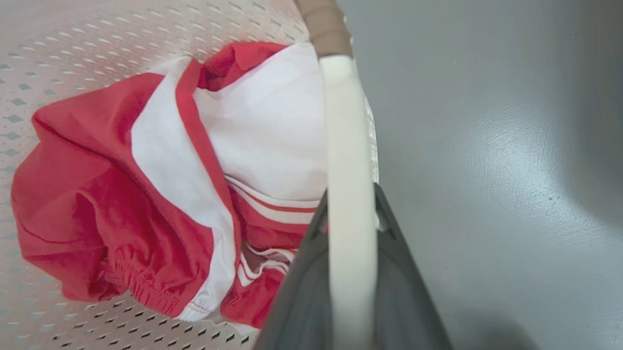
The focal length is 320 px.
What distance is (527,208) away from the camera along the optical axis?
19.2 centimetres

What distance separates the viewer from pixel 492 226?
0.658ft

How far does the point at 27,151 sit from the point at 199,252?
154 millimetres

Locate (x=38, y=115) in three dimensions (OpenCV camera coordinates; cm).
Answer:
(-18.7, -4.1, 23.0)

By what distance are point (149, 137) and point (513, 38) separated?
225 millimetres

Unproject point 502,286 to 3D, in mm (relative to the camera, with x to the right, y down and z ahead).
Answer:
(127, 75, 202)

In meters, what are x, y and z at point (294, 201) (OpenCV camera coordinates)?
(-0.009, 0.016, 0.192)

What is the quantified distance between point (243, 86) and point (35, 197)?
154 millimetres

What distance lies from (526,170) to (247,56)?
18.6 centimetres

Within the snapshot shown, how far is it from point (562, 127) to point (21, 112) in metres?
0.365

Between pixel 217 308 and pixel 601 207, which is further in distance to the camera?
pixel 217 308

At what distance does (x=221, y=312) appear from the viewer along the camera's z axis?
0.742 ft

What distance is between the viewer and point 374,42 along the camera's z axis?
218mm

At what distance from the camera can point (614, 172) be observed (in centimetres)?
17.6

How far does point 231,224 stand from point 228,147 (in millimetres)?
48

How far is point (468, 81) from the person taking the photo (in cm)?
19.8

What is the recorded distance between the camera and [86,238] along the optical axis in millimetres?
220

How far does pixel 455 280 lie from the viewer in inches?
8.52

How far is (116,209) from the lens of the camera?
205mm
